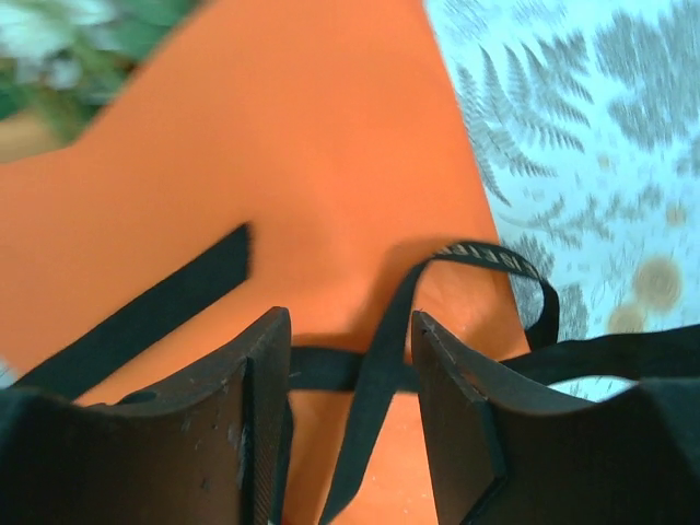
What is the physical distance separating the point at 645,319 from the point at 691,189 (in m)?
0.105

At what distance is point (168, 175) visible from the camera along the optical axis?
211mm

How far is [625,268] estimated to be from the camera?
0.299m

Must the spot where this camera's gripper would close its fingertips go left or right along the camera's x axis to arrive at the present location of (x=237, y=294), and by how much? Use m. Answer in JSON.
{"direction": "left", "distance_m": 0.057}

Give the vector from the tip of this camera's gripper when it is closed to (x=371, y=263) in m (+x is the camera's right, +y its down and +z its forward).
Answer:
(0.012, -0.019, 0.082)

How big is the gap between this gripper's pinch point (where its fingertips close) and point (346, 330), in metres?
0.082

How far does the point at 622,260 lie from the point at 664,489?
316 millimetres

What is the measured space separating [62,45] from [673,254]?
0.401 m

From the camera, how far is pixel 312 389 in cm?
22.9

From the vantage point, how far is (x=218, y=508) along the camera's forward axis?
0.244ft

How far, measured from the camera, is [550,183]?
295 millimetres

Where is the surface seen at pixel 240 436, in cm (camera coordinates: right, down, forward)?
(-2.1, 3.4, 8.4)

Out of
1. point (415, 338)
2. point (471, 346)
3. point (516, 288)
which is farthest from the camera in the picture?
point (516, 288)

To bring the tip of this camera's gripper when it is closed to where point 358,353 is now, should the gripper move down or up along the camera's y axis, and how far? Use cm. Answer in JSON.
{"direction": "down", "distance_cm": 3.0}

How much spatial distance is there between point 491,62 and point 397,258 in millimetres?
166

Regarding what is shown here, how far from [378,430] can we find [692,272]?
26.2cm

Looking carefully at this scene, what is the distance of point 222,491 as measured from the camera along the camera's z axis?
7.4 centimetres

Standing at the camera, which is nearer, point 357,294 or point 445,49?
point 357,294

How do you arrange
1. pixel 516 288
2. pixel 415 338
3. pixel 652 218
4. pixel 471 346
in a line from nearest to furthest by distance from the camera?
1. pixel 415 338
2. pixel 471 346
3. pixel 516 288
4. pixel 652 218

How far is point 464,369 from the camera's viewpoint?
3.55 inches

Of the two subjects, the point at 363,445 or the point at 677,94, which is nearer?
the point at 363,445

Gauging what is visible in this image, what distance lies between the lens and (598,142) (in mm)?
304

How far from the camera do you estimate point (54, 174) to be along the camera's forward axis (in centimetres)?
21.1

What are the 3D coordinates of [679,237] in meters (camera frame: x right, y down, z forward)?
(0.243, -0.019, 0.308)

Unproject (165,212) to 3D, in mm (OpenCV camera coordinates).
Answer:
(-90, -25, 213)

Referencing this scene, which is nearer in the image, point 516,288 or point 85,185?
point 85,185

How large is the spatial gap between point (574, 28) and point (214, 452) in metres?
0.365
